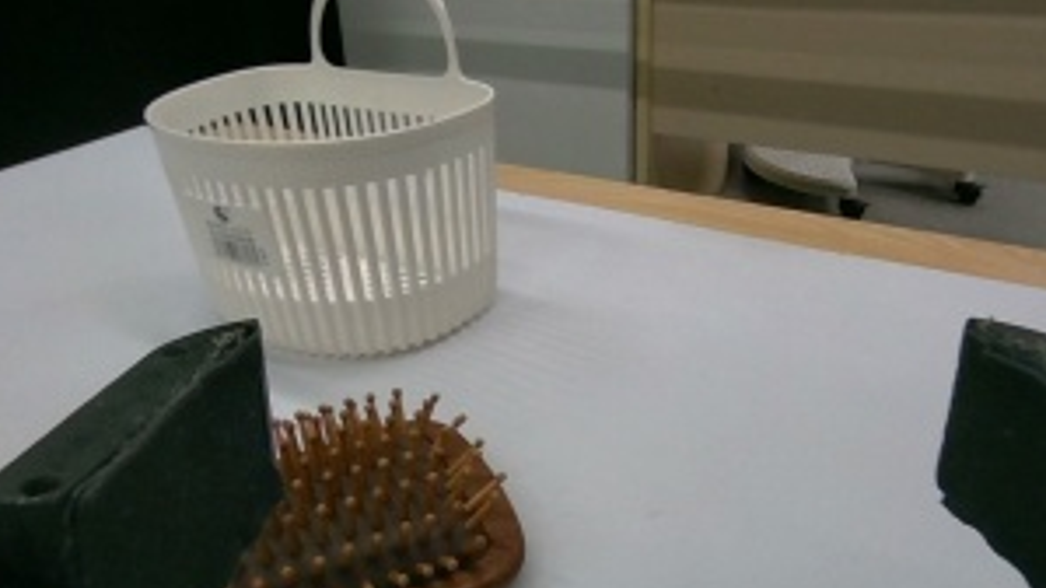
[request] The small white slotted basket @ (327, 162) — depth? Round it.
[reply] About 0.28 m.
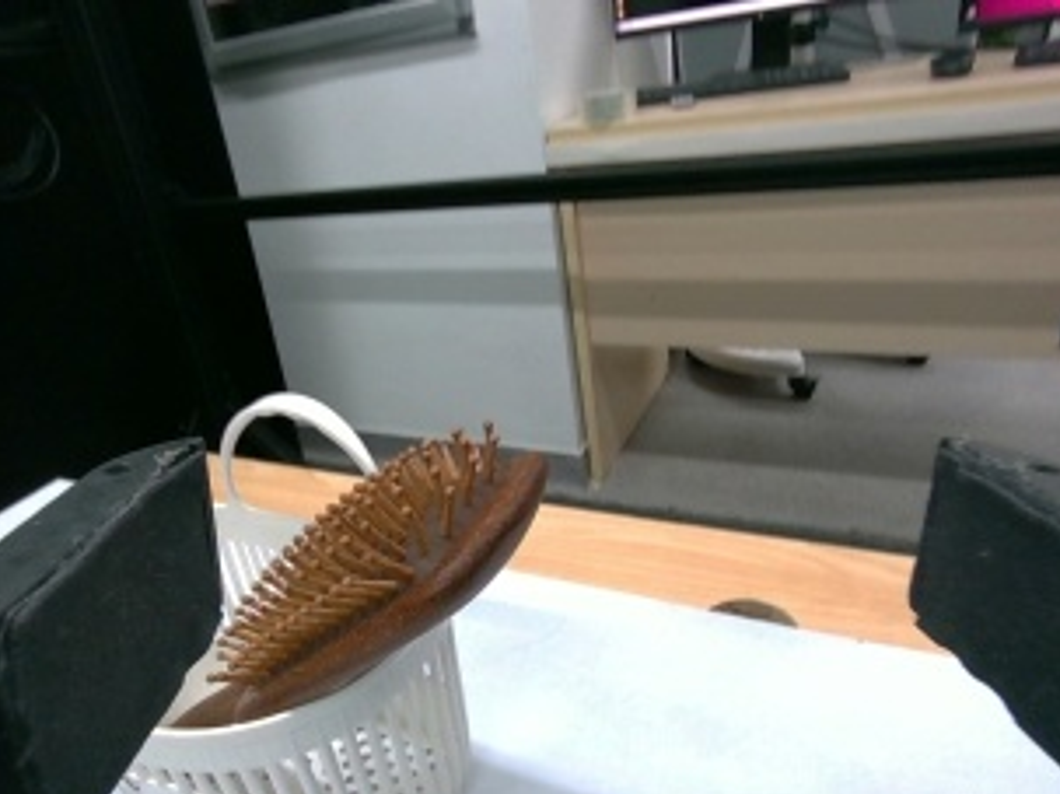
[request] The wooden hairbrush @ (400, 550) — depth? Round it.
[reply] About 0.20 m.
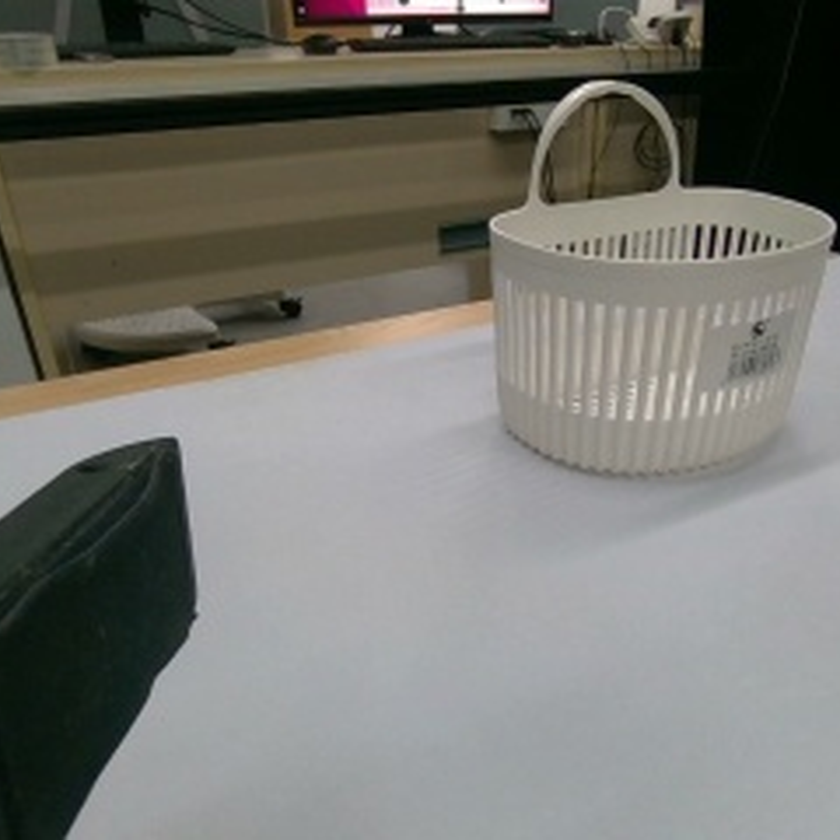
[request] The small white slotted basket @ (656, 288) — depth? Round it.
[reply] About 0.30 m.
